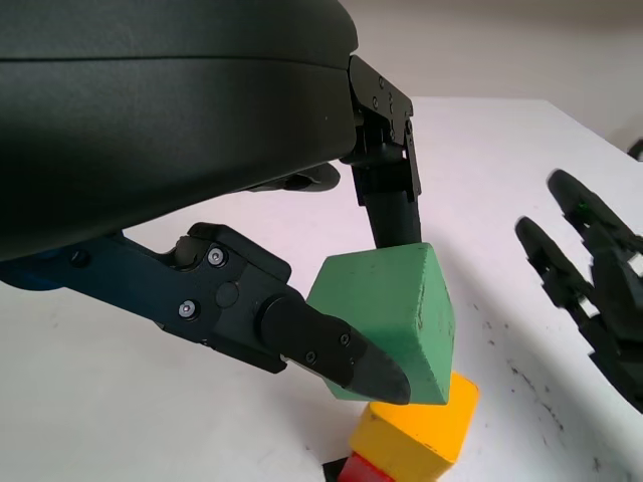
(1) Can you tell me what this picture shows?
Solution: A black robotic hand grips a green block above a yellow block and a red one on a white table, with another black robotic hand at the right.
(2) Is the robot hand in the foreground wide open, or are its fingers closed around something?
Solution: Closed around something
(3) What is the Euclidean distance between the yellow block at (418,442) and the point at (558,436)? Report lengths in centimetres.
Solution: 17.8 centimeters.
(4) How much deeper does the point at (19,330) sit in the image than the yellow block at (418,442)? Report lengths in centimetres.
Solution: 10.7 centimeters.
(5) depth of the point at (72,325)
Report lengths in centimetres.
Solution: 29.1 centimeters.
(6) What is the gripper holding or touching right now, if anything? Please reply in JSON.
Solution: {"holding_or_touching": "green block"}
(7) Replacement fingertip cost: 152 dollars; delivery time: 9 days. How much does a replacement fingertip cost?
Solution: A replacement fingertip costs 152 dollars.
